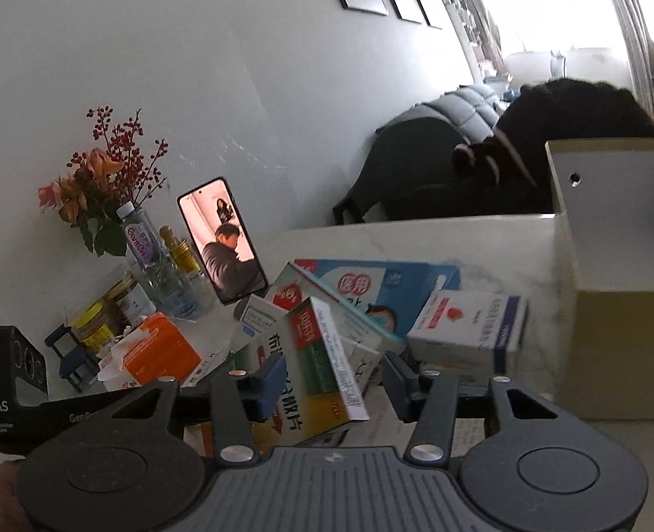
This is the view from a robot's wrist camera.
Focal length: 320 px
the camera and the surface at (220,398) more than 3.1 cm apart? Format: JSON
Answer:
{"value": true}
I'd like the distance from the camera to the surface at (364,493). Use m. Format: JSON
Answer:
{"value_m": 0.044}
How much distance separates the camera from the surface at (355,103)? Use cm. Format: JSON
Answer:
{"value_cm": 122.1}
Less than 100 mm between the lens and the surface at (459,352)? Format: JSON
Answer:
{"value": false}
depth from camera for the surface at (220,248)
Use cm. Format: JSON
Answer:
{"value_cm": 41.2}
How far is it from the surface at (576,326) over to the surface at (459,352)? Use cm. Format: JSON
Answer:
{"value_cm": 9.8}
